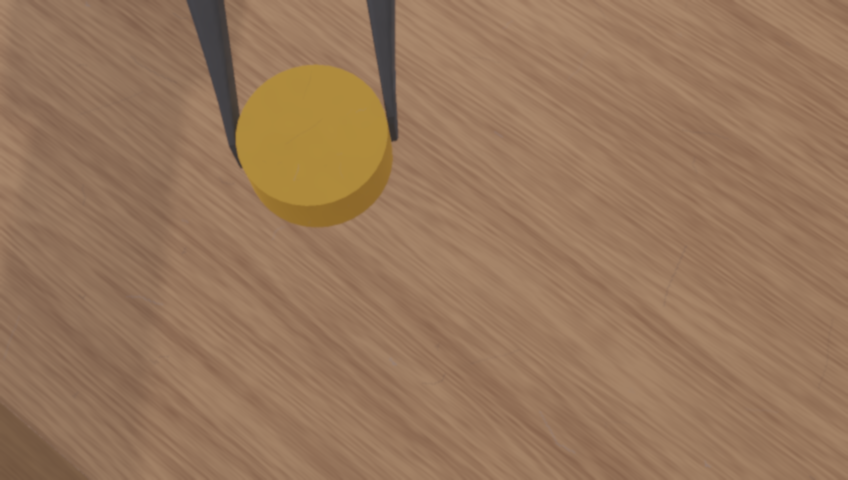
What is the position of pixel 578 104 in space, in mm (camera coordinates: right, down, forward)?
(77, -68, 666)

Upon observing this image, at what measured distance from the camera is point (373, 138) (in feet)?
1.31

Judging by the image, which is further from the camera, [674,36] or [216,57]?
[674,36]

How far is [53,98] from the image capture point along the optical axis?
2.197 feet

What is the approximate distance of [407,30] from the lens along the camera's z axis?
26.91 inches

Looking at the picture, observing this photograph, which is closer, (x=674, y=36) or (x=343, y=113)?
(x=343, y=113)

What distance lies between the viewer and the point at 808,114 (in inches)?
26.07

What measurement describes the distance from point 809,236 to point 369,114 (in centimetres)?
31.0

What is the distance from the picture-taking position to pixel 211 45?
16.30 inches

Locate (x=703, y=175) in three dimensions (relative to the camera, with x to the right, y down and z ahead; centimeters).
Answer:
(13.6, -3.1, 64.9)

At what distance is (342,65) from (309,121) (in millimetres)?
277

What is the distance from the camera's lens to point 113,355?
24.23 inches

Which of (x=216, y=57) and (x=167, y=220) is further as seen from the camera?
(x=167, y=220)

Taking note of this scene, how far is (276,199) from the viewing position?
39.7 centimetres

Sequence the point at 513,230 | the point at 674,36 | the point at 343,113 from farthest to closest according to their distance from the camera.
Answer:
the point at 674,36, the point at 513,230, the point at 343,113

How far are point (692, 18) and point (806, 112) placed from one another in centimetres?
7.6

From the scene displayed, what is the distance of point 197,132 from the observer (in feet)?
2.17

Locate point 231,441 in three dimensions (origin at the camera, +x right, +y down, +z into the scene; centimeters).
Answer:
(-8.7, 9.1, 59.9)

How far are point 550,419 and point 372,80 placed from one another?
0.20 m

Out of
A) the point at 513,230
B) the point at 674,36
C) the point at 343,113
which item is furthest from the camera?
the point at 674,36

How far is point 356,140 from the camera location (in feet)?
1.31

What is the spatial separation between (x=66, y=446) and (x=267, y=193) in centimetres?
25.5

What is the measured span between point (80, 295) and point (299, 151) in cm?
26.4
